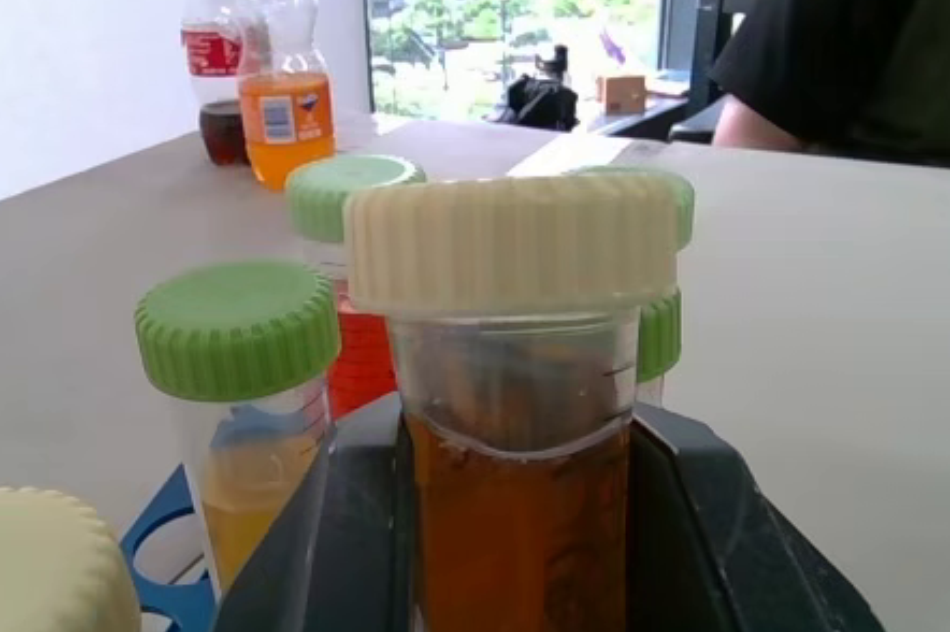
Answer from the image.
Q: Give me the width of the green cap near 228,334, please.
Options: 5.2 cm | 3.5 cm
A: 3.5 cm
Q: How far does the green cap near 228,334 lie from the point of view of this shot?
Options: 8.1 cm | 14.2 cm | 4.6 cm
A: 14.2 cm
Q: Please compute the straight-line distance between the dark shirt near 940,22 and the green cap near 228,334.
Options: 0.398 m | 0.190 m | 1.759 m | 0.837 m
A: 0.837 m
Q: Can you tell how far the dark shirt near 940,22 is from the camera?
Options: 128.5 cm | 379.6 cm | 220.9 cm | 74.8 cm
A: 74.8 cm
